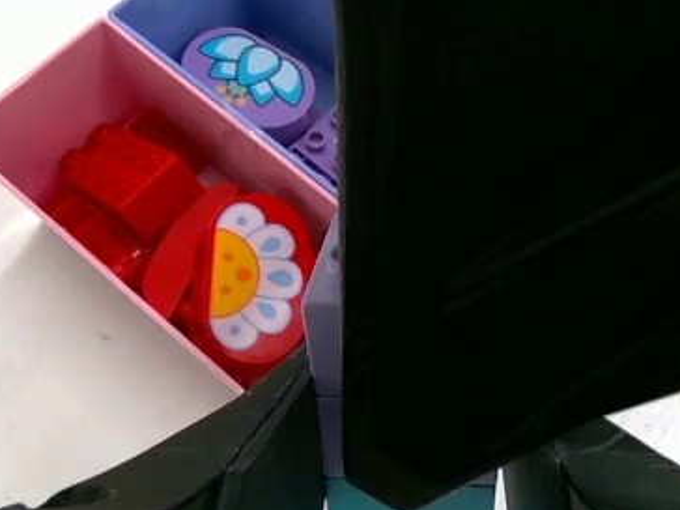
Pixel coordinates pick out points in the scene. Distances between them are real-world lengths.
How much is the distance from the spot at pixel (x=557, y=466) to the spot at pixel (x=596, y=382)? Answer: 1.1 cm.
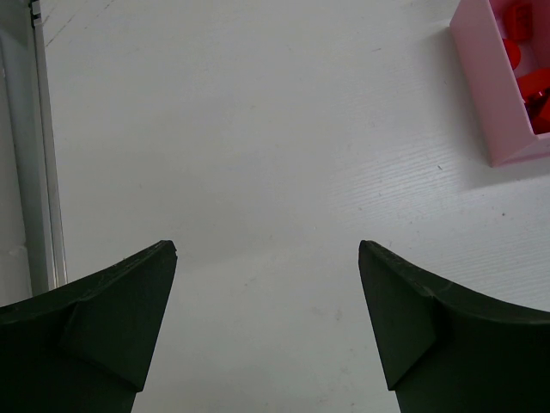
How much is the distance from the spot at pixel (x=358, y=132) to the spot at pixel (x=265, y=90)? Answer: 11.4 cm.
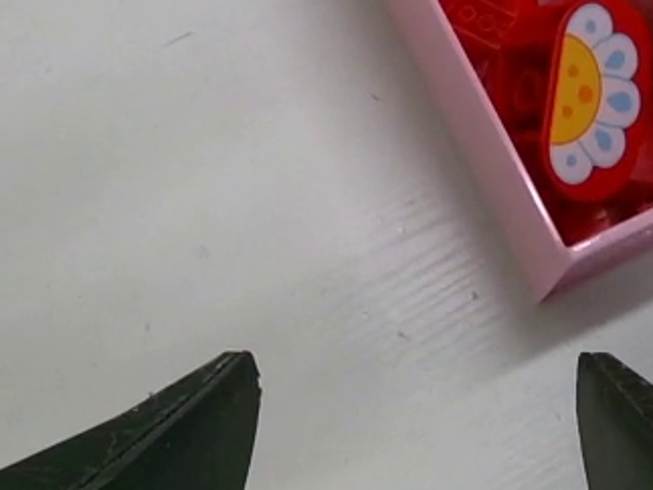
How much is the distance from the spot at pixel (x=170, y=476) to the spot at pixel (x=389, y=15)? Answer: 24.8 cm.
